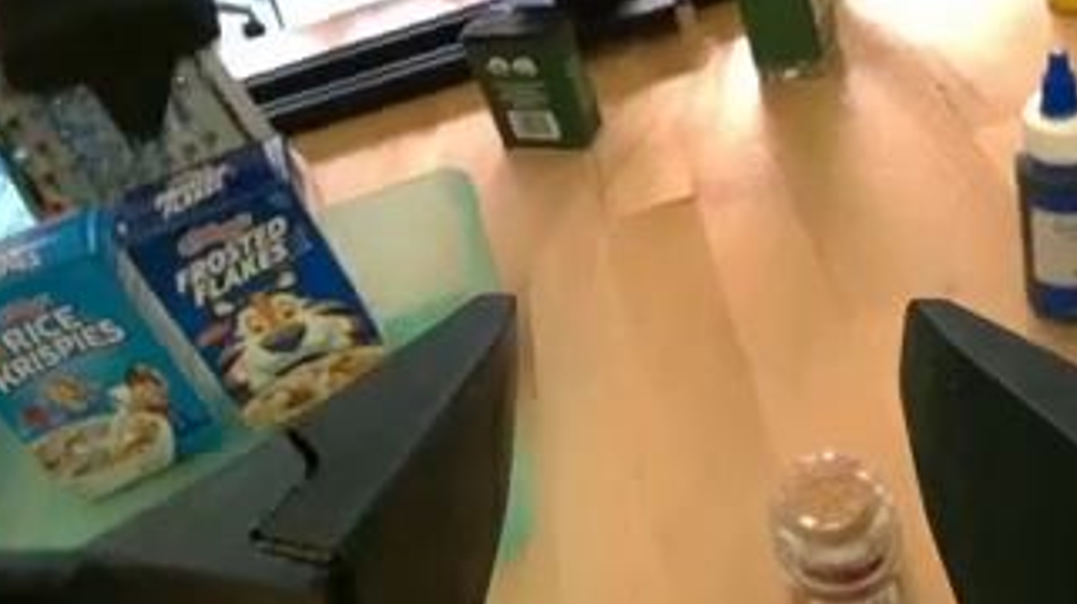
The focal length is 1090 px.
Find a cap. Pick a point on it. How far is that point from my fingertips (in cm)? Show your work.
Where the fingertips would meet: pixel (707, 345), depth ≈ 11.0 cm
Cap: pixel (1061, 115), depth ≈ 38.8 cm
Ahead = object depth − fingertip depth = 38.8 − 11.0 = 27.8 cm
Right of the fingertips ≈ 15.3 cm
Down from the fingertips ≈ -3.3 cm
Straight-line distance = √(ahead² + right² + down²) = √(27.8² + 15.3² + (-3.3)²) = 31.9 cm
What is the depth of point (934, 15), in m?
0.64
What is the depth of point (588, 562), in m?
0.41
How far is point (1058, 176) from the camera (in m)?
0.40
